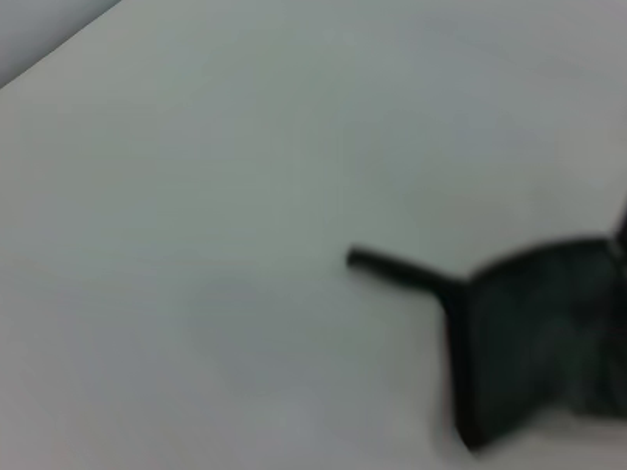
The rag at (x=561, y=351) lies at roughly 39.9 cm from the camera.
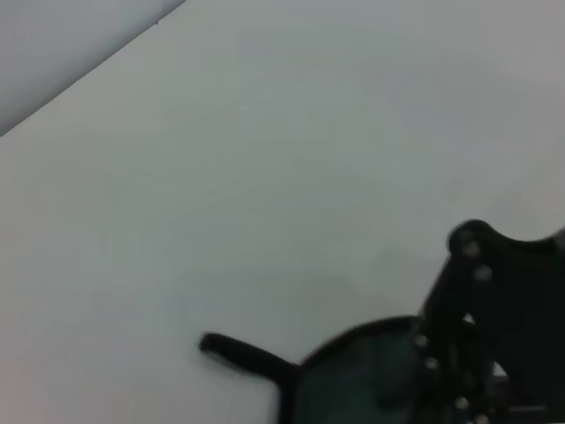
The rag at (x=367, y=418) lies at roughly 34.3 cm from the camera.
